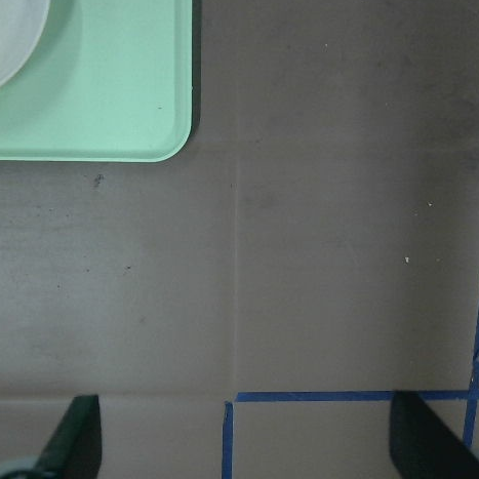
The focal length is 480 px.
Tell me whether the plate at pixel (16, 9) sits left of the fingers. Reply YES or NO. YES
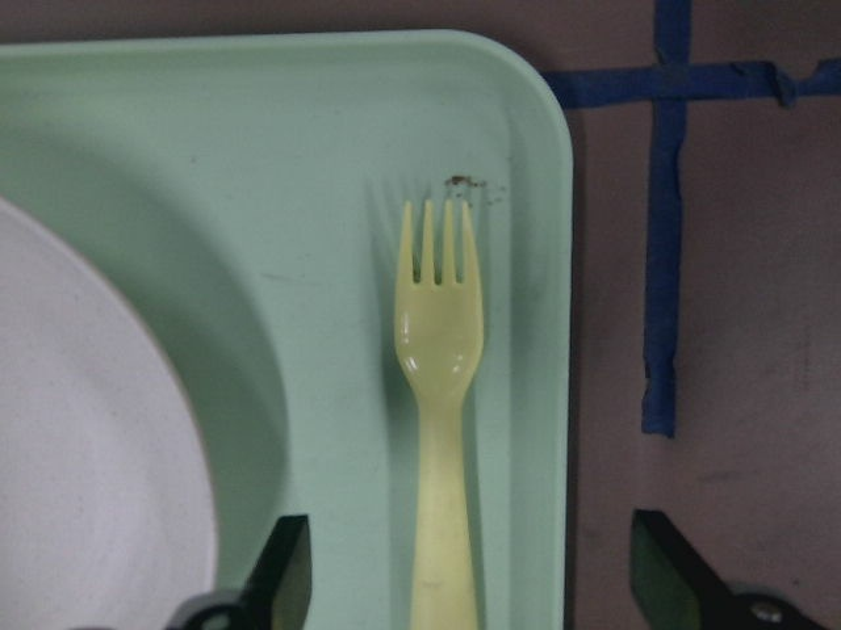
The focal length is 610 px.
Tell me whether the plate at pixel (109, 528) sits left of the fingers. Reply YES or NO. YES
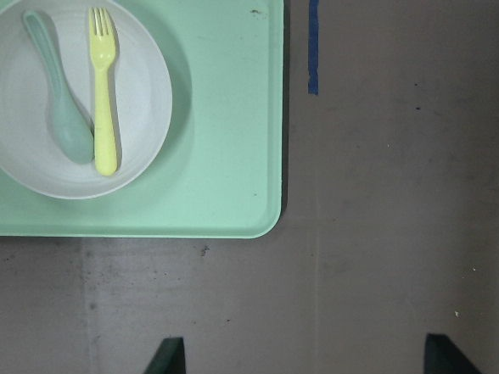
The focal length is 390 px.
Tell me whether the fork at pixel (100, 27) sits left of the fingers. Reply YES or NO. YES
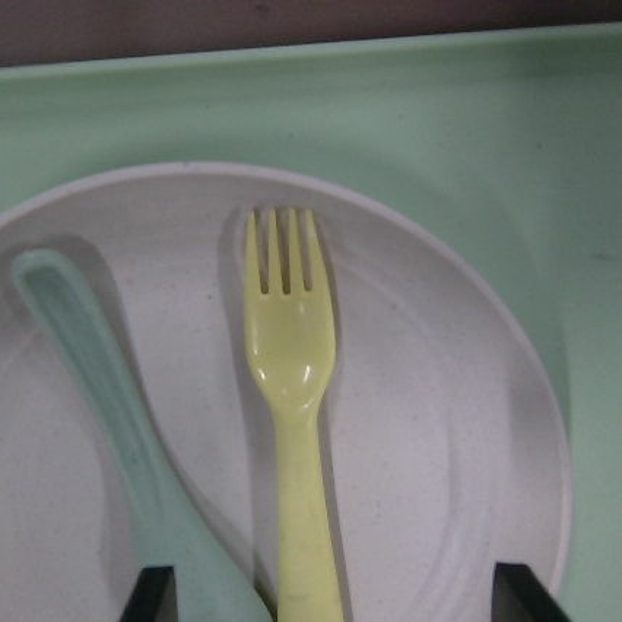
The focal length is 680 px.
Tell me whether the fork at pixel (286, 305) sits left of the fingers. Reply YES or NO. YES
